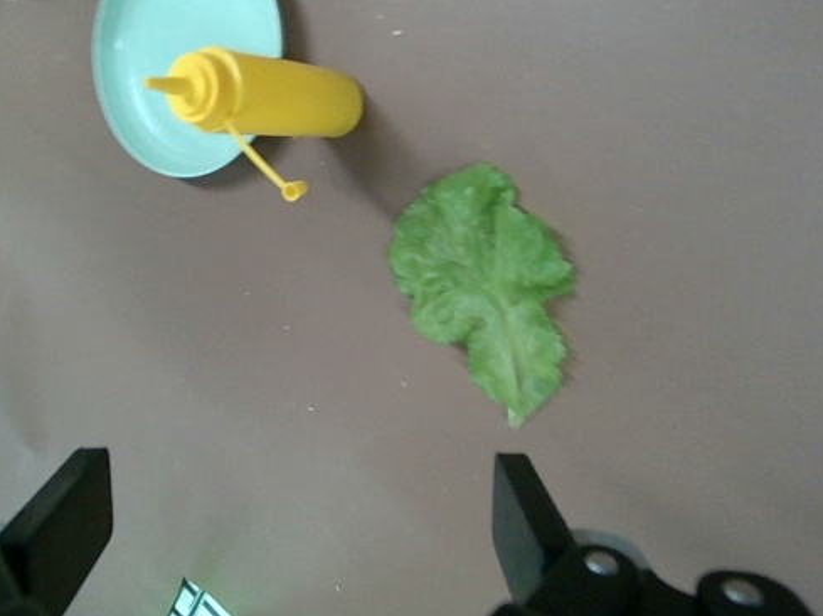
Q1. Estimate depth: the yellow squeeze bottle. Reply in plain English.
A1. Its depth is about 34.3 cm.

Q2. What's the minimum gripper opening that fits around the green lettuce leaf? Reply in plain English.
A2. 13.8 cm wide.

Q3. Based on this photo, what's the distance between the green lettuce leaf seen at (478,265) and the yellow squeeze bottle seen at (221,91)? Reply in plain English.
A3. Approximately 19.4 cm.

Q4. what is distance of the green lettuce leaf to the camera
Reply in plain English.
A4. I'd say 42.0 cm.

